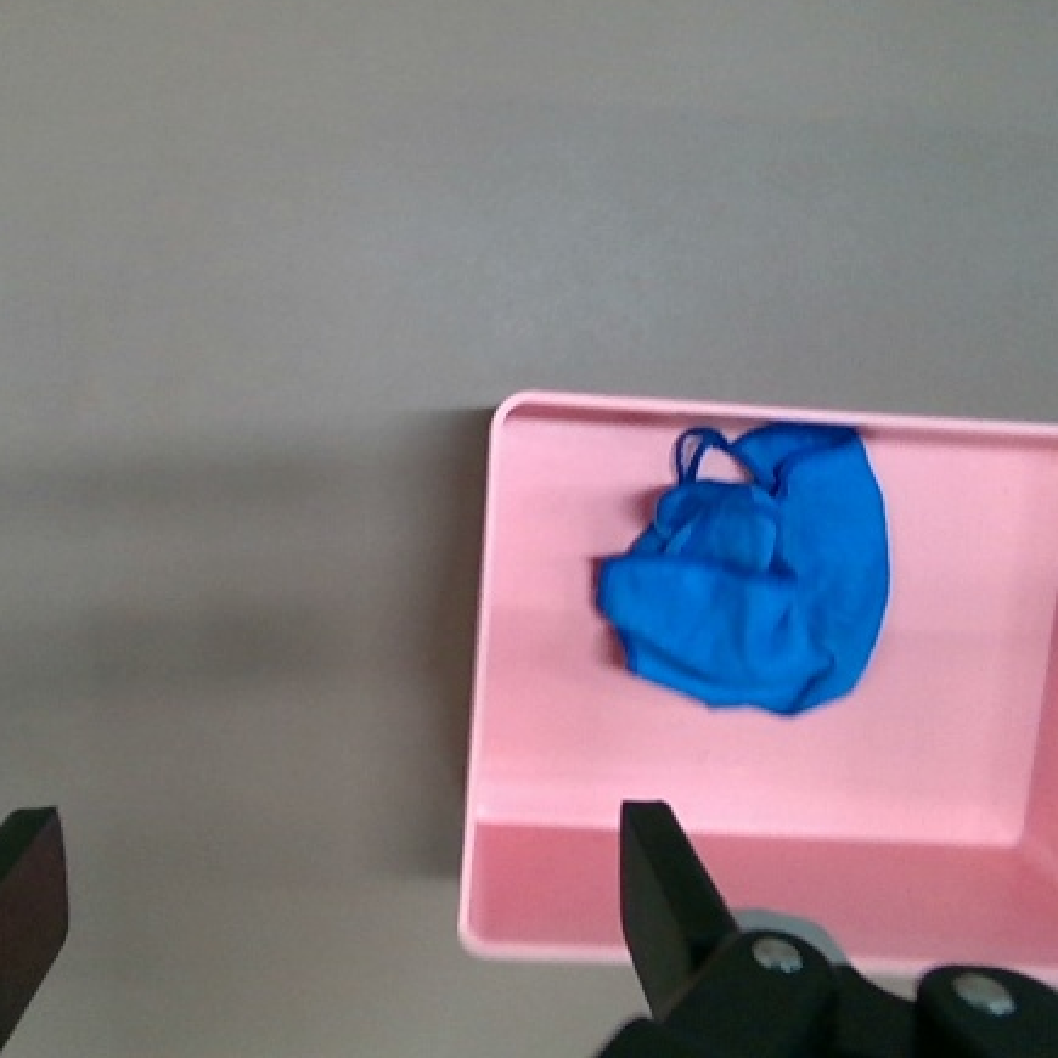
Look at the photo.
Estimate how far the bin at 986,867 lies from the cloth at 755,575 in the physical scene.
21.7 cm

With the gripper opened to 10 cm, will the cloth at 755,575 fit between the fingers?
no

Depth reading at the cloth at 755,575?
43.9 cm

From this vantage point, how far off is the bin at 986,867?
48.7 cm

